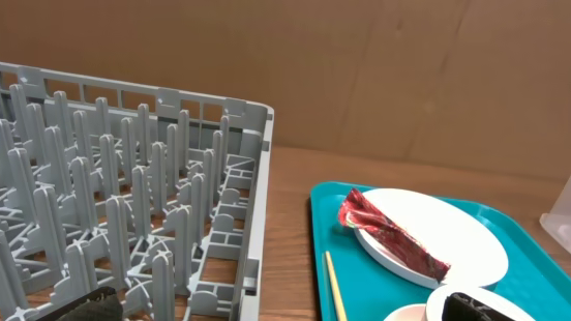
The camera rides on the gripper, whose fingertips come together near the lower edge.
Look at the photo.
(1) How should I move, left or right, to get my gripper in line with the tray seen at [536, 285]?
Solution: right
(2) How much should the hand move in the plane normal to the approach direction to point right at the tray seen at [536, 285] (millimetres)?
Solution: 295 right, then 201 down
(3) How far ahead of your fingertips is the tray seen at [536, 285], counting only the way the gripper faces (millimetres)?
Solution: 228
